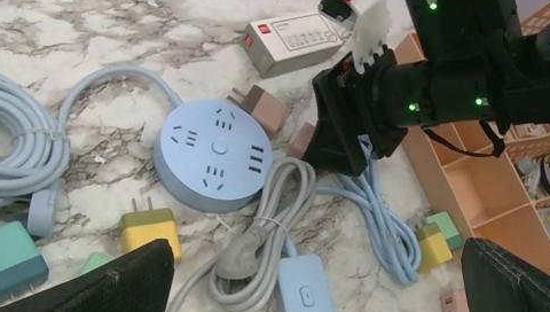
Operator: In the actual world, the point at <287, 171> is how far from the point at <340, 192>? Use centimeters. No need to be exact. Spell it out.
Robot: eight centimetres
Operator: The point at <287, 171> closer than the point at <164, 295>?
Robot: no
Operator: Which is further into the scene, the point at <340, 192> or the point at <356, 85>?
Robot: the point at <340, 192>
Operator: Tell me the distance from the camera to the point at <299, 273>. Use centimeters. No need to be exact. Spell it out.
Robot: forty-four centimetres
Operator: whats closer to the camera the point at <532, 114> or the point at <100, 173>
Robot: the point at <532, 114>
